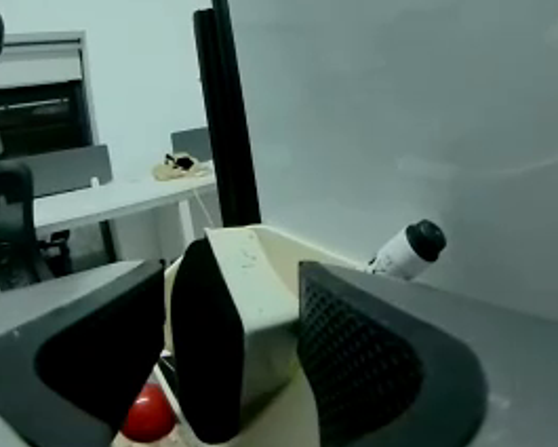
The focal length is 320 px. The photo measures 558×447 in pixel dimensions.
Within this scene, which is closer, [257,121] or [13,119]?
[257,121]

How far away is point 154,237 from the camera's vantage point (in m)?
2.249

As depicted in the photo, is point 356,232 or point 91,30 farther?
point 91,30

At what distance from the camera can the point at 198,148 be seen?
6.962ft

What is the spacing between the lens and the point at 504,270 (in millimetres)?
108

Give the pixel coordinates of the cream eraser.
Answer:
(262, 395)

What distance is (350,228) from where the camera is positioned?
16.2 cm

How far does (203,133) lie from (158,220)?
0.683 meters

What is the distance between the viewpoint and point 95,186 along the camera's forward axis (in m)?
1.710

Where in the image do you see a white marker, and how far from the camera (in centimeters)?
(409, 251), 12.1 centimeters

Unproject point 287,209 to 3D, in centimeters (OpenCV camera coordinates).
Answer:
(0.5, -0.8, 20.0)

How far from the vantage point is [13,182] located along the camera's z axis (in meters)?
0.939

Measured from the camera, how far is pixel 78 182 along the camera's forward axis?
1.642 m

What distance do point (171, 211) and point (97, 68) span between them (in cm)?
108.3

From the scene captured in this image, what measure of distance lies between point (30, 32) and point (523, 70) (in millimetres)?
2334

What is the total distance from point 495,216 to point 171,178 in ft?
5.880

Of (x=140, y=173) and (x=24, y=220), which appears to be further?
(x=140, y=173)

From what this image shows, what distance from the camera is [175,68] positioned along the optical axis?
2.025 m

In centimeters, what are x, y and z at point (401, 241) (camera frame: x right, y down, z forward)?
(4.7, 0.8, 12.5)
